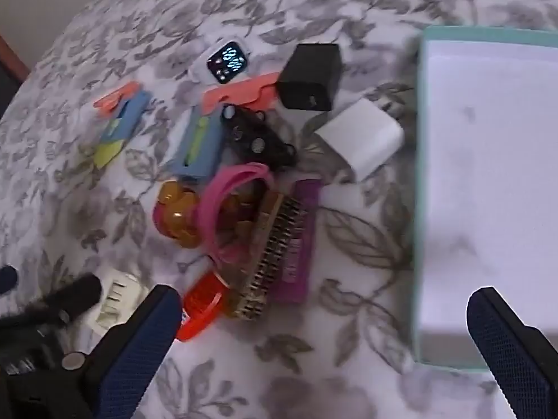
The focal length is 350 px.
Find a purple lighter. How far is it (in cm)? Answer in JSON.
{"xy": [291, 288], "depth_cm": 19.6}
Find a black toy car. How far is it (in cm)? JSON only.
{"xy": [251, 137], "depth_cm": 23.0}
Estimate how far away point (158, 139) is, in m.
0.299
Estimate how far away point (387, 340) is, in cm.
17.8
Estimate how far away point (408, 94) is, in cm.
25.0
